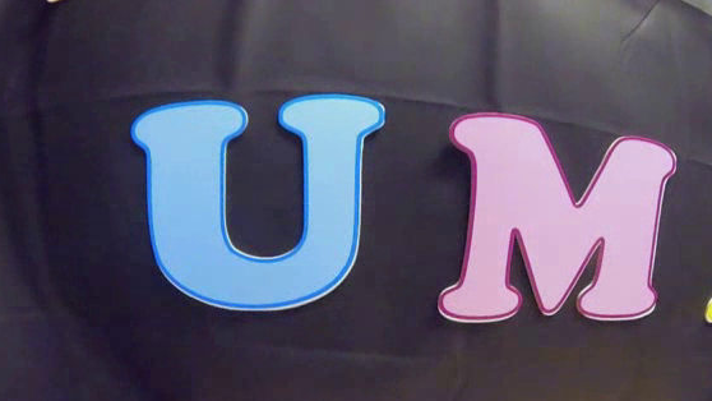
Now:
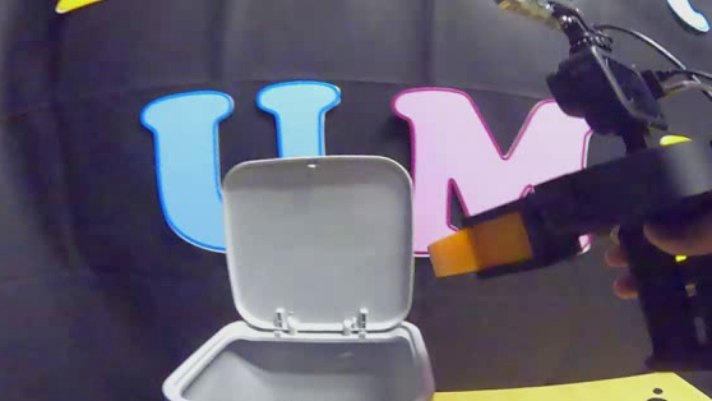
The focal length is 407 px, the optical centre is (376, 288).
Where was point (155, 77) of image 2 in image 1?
[152, 81]
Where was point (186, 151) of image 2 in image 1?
[185, 176]
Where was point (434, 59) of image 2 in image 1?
[499, 78]
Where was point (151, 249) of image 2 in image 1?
[138, 293]
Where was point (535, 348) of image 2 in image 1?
out of view
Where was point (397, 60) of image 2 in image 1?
[454, 77]
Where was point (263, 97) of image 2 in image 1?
[287, 113]
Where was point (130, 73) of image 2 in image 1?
[124, 76]
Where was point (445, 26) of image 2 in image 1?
[511, 39]
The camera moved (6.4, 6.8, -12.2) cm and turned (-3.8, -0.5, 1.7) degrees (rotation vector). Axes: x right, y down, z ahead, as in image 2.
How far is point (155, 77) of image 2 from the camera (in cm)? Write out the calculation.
Same point in image 1: (152, 81)
Lens distortion: too large to triangulate
Depth by eye ≈ 53.2 cm
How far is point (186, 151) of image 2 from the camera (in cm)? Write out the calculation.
Same point in image 1: (185, 176)
Lens distortion: too large to triangulate
Depth by eye ≈ 58.6 cm
